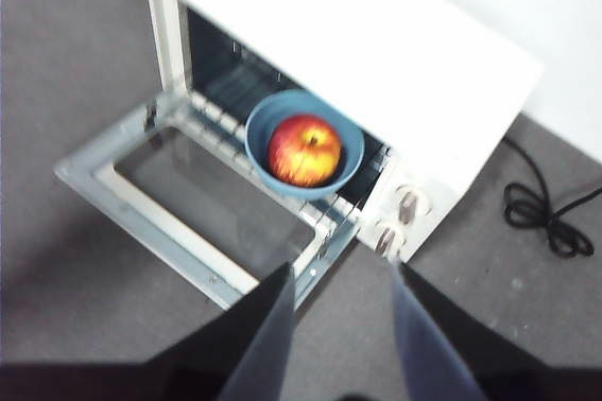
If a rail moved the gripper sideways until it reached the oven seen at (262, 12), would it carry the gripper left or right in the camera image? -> left
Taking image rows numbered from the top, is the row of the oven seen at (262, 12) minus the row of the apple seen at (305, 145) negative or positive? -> negative
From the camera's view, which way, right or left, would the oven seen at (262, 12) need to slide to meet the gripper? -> right
